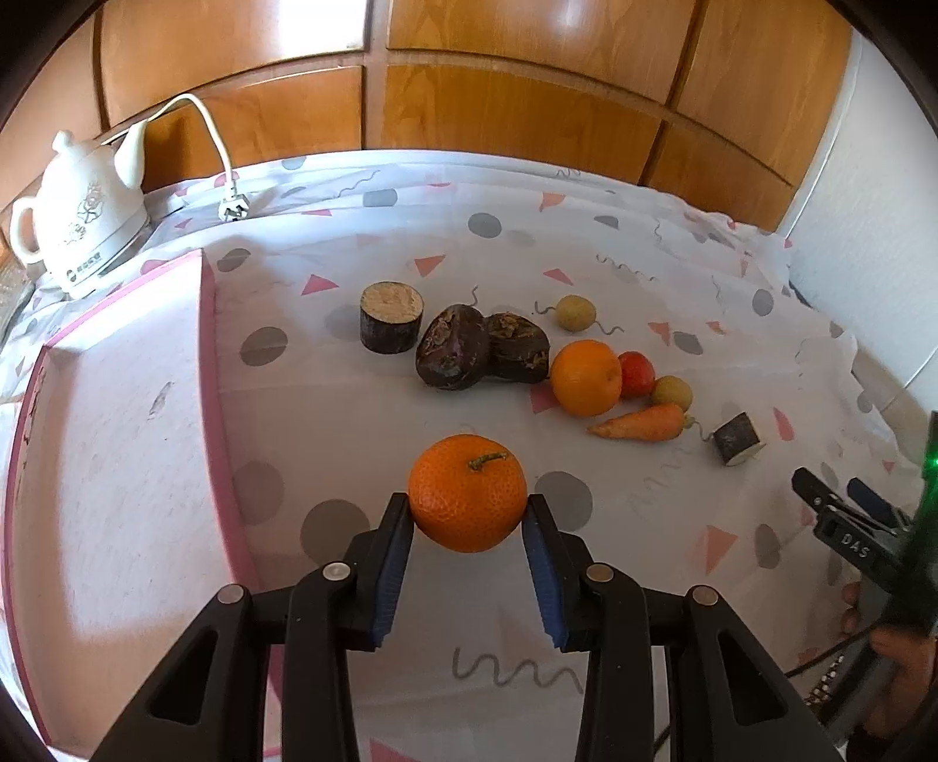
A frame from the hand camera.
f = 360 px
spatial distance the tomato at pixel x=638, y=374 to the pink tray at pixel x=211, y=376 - 236 millimetres
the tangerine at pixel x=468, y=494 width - 37 millimetres
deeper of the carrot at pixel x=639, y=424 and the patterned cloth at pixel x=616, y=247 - The patterned cloth
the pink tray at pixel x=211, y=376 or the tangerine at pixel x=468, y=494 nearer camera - The tangerine
